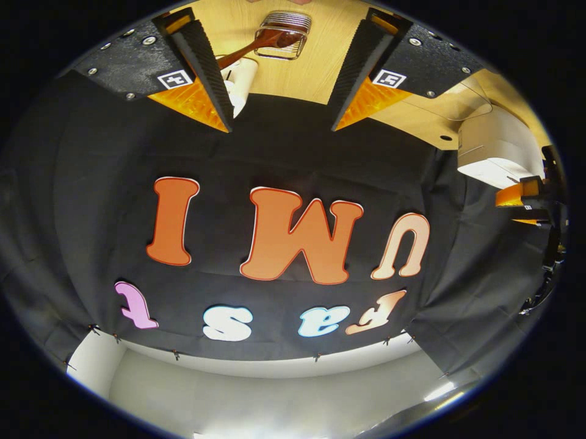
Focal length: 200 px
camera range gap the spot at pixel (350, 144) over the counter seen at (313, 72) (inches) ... 8
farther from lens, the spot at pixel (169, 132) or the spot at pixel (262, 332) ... spot at pixel (262, 332)
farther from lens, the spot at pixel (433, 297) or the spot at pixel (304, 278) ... spot at pixel (433, 297)
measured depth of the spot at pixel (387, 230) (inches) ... 26
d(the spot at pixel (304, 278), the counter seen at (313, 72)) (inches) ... 29
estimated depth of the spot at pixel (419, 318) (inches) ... 38
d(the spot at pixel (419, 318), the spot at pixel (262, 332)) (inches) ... 42
